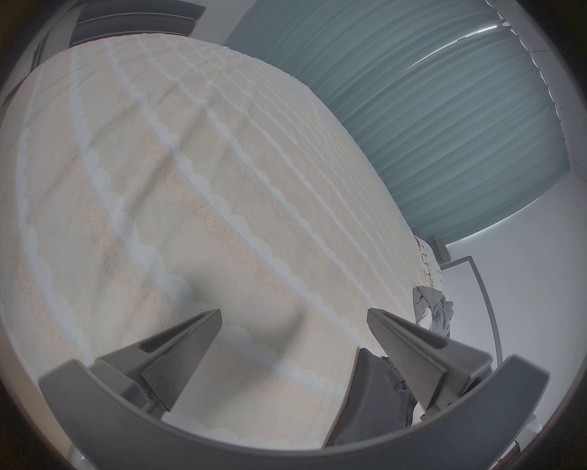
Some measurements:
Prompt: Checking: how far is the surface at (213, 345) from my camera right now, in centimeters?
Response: About 9.2 cm.

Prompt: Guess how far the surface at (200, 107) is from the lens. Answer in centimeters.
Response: About 15.9 cm.

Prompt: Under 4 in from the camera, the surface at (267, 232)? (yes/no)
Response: No.

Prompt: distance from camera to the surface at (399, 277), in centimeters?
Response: About 42.7 cm.

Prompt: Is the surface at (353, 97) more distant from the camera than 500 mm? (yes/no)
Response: Yes.

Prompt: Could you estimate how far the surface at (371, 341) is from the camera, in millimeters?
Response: About 211 mm.

